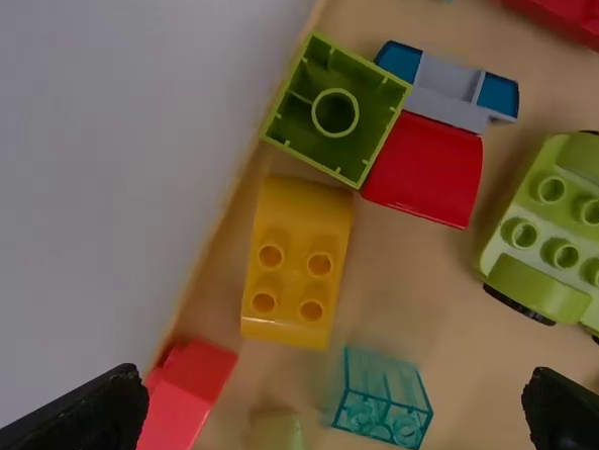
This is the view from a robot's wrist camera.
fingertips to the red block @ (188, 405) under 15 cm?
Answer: Yep.
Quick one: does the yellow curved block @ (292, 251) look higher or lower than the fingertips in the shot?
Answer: Higher.
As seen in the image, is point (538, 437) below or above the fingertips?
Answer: Below.
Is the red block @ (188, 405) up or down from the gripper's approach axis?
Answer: down
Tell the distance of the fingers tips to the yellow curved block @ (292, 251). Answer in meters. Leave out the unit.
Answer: 0.052
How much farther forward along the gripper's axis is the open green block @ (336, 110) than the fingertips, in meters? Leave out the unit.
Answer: 0.052
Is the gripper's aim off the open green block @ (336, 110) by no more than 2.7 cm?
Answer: Nope.
